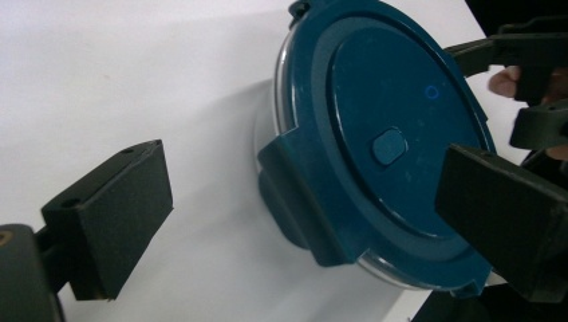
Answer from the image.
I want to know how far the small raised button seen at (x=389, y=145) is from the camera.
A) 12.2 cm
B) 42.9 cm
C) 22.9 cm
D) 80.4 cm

A) 12.2 cm

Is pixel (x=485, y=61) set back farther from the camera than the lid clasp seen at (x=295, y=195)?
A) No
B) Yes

B) Yes

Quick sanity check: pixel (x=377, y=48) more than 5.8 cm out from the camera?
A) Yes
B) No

A) Yes

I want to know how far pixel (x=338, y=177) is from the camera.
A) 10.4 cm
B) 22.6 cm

A) 10.4 cm

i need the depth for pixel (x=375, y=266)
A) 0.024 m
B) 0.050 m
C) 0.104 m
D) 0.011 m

C) 0.104 m

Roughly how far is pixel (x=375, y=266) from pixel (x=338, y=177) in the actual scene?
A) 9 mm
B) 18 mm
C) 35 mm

C) 35 mm

